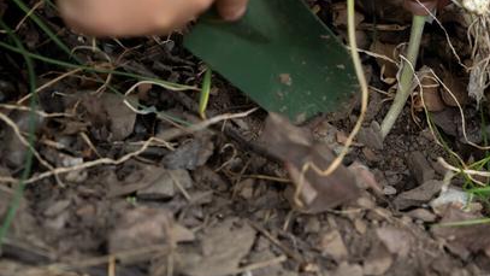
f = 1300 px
What is the distance between the garden trowel near (x=277, y=54) and the fallen leaf near (x=307, y=165), measured point to point in inches? Return JSON.
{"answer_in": 3.3}
For the log: distance between the green stem near (x=405, y=76) and the surface at (x=311, y=34) in inches? Return JSON.
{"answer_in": 3.7}
Camera-to-green stem near (x=405, y=76) range in inches? Return JSON.
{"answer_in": 31.0}
The garden trowel near (x=277, y=54) — depth in inches? Return JSON.
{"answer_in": 28.1}
The fallen leaf near (x=307, y=165) closer than 10 inches to the lens? Return JSON.
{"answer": false}
